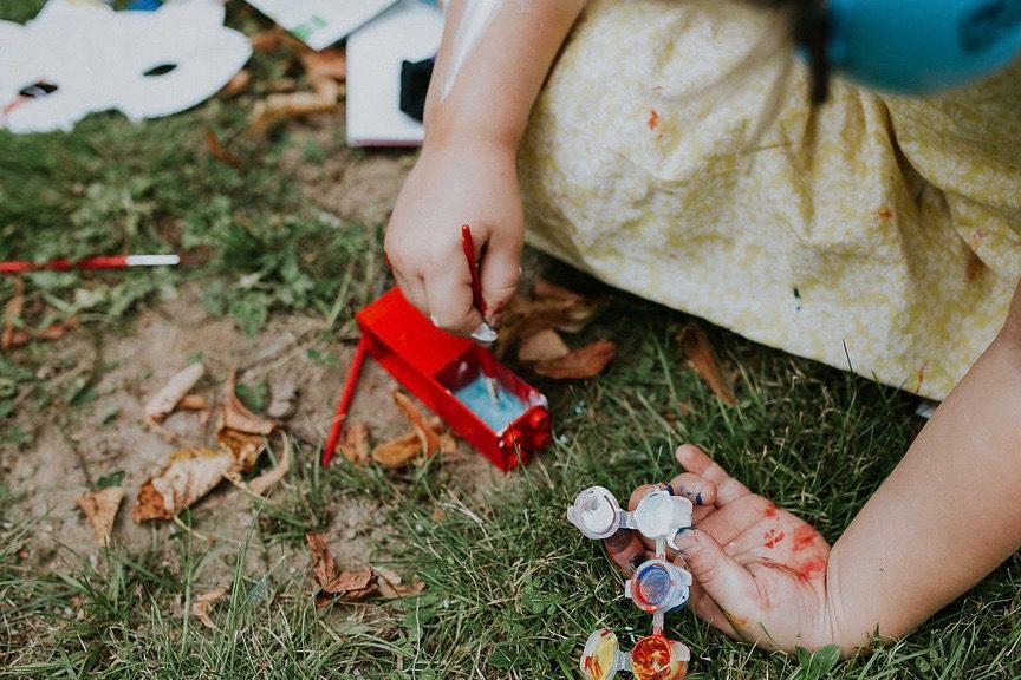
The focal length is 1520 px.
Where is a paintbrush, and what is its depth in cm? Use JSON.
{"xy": [483, 312], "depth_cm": 69.2}
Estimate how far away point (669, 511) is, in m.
0.664
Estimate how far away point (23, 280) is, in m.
0.839
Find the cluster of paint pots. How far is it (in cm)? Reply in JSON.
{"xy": [643, 586], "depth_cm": 64.7}
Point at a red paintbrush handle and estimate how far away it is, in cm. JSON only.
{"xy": [345, 400], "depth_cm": 77.5}
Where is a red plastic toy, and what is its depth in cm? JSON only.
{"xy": [450, 384], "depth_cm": 76.0}
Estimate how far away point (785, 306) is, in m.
0.735
